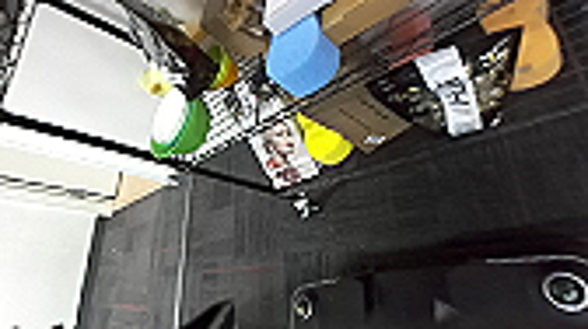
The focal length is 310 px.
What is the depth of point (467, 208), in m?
0.849
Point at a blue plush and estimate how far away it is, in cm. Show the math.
Location: (302, 54)
Edges: (273, 78), (326, 43)
Apparent span = sqrt((326 - 273)^2 + (78 - 43)^2) = 64 px
Actual span ≈ 9.5 cm
Depth = focal length * actual span / apparent span = 310 * 9.5 / 64 = 46.0 cm
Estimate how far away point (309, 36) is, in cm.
46.1
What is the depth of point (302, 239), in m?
1.232
